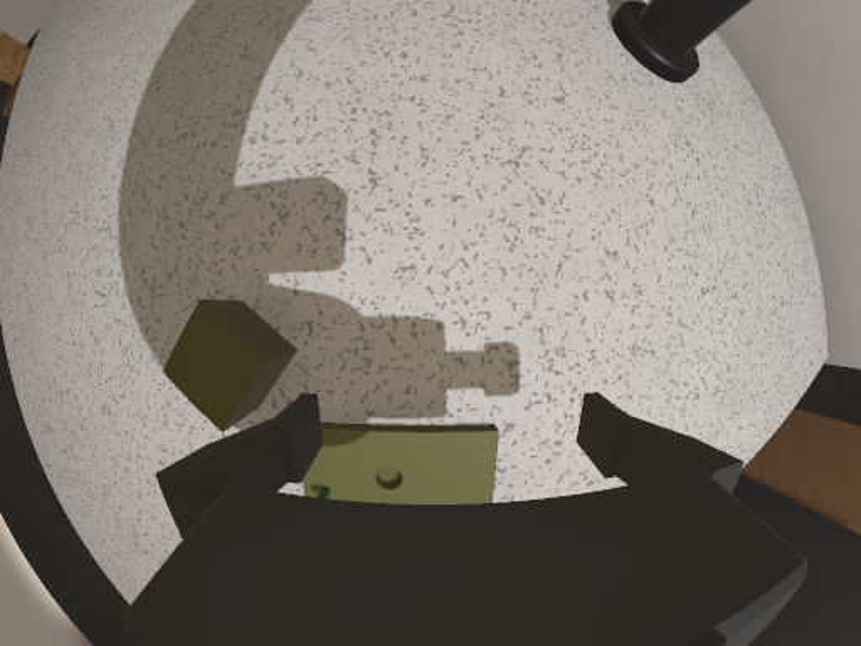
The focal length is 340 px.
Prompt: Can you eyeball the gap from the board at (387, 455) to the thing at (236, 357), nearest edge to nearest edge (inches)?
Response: About 1.0 inches.

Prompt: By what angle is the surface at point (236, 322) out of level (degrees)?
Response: About 89 deg.

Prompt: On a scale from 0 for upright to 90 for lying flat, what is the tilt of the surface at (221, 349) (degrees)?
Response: About 90 deg.

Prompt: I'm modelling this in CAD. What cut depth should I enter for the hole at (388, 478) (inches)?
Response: About 0.4 inches.

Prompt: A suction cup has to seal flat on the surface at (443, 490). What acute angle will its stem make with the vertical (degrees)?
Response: About 0 deg.

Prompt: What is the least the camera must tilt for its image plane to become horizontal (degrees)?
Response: About 4 deg.

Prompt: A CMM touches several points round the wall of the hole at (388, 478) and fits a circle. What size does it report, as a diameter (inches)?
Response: About 0.6 inches.

